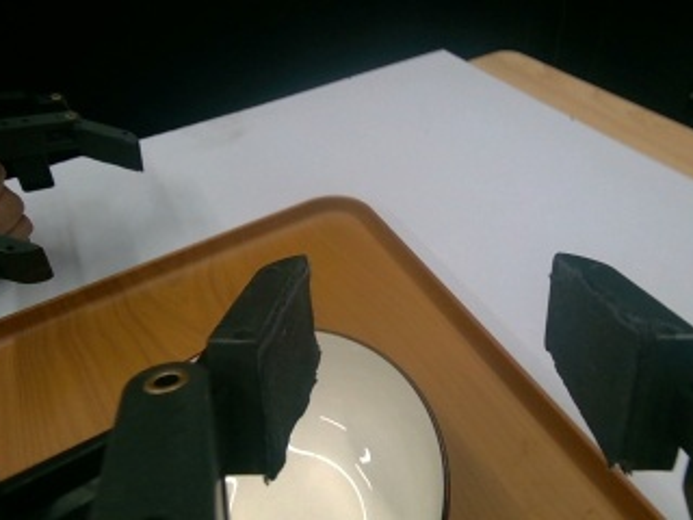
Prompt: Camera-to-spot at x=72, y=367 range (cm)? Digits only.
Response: 27.2

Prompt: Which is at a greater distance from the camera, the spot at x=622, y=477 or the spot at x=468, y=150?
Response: spot at x=468, y=150

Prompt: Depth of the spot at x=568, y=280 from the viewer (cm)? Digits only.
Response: 8.4

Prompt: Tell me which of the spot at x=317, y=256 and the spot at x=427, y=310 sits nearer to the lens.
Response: spot at x=427, y=310

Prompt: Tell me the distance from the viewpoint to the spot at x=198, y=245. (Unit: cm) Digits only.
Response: 31.7

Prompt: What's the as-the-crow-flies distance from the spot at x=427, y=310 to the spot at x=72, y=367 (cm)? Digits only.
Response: 19.9

